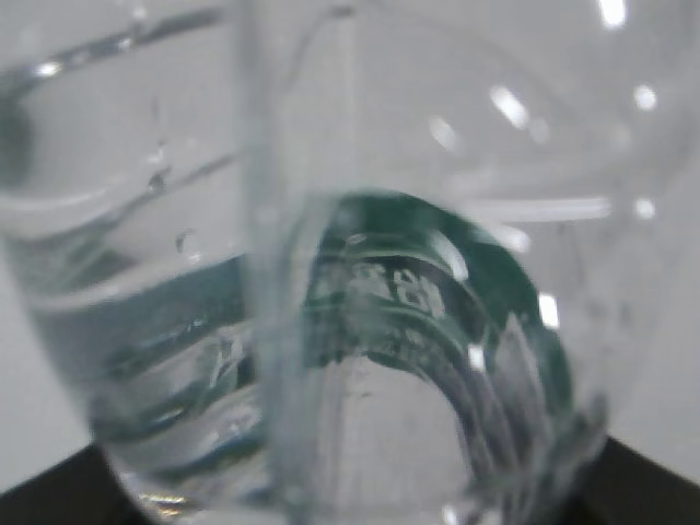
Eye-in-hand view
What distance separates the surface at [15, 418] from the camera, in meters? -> 0.283
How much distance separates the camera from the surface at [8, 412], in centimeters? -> 27.7
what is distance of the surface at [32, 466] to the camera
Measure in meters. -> 0.294
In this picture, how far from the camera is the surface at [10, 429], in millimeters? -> 279
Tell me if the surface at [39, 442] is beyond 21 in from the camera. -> No.
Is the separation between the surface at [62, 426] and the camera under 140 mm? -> No.
